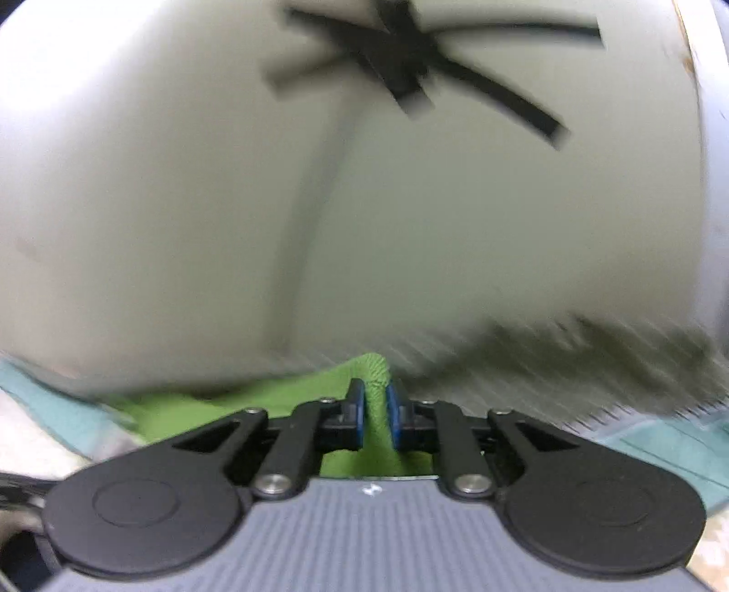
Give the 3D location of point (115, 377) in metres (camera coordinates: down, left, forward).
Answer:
(0.082, 0.295, 0.298)

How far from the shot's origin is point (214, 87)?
211 millimetres

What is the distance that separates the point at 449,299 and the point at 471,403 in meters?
0.084

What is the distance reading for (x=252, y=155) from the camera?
0.235 metres

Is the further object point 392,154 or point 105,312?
point 105,312

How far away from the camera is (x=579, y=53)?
17.1cm

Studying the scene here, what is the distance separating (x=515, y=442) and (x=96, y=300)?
44.6 centimetres

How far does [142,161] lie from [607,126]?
39.8 centimetres

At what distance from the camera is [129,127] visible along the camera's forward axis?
22.6 cm

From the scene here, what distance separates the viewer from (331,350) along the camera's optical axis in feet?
0.910

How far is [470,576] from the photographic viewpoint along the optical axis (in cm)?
3.4

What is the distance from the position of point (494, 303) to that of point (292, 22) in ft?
0.905

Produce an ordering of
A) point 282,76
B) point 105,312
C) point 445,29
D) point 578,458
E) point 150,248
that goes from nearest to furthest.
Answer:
point 578,458, point 445,29, point 282,76, point 150,248, point 105,312

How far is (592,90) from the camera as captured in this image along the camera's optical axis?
183mm

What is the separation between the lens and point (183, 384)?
0.916 feet

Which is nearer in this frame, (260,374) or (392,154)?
(392,154)

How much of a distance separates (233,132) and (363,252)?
0.472ft

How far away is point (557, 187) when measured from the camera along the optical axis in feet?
0.728

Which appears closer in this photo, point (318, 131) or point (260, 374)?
point (318, 131)

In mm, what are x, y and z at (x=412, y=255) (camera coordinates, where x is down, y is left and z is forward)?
(-38, -28, 257)

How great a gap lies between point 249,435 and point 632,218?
1.001ft

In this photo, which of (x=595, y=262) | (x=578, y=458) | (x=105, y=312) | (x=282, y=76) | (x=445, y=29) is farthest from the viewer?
(x=105, y=312)

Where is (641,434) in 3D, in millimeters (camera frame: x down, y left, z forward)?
(82, -169, 156)
